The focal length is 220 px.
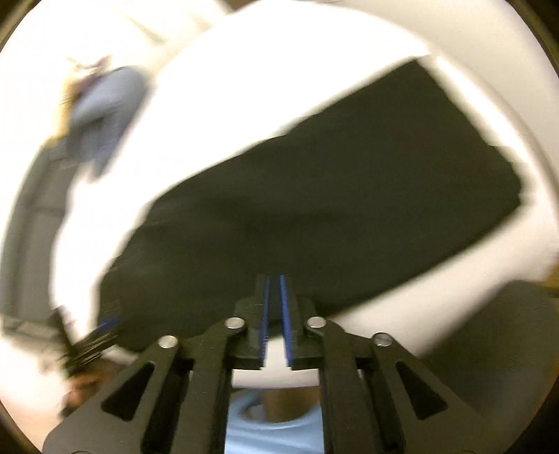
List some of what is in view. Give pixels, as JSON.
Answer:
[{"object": "pants", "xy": [332, 202]}]

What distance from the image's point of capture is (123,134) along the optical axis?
929 millimetres
